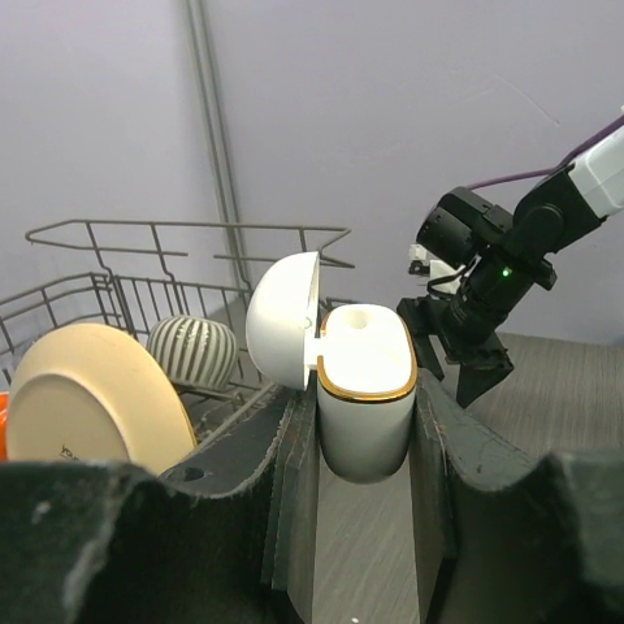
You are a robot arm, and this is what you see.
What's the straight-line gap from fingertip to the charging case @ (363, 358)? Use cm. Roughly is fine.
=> Something like 3 cm.
